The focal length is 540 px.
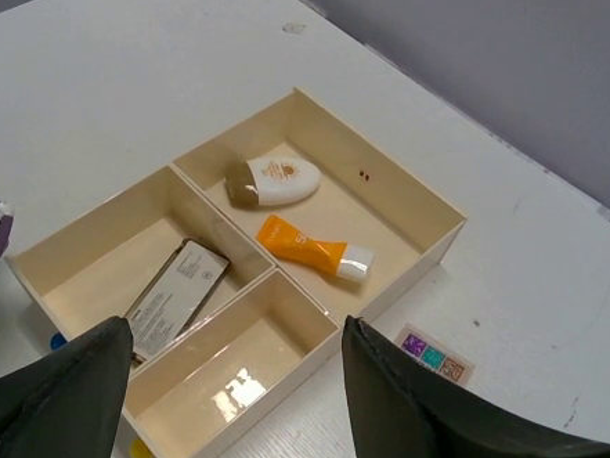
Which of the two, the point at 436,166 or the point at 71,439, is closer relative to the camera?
the point at 71,439

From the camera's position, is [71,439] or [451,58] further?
[451,58]

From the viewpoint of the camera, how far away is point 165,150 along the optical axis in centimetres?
60.5

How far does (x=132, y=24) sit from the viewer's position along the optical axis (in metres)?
0.732

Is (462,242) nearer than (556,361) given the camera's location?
No

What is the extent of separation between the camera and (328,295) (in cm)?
51.5

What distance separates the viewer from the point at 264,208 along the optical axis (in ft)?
1.860

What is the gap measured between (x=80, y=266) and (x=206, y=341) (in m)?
0.155

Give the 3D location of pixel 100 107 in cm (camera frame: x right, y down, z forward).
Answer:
(-24.2, -14.4, 63.3)

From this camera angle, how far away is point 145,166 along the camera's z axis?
588 mm

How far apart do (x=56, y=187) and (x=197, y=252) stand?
0.593ft

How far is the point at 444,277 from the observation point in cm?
54.9

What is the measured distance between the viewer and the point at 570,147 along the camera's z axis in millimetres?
645

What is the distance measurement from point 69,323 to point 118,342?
1.228 ft

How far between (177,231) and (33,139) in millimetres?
213

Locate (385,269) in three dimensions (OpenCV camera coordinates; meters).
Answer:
(0.078, 0.040, 0.541)

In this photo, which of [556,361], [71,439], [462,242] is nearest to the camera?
[71,439]

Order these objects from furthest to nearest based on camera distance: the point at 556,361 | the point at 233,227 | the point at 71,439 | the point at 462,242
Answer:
the point at 462,242, the point at 556,361, the point at 233,227, the point at 71,439

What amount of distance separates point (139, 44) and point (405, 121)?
0.357m

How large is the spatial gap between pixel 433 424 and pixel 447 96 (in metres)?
0.705

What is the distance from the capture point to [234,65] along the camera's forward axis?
0.703 meters

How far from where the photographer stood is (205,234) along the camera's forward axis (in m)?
0.520

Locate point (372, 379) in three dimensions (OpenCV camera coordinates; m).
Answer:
(0.014, 0.032, 0.114)
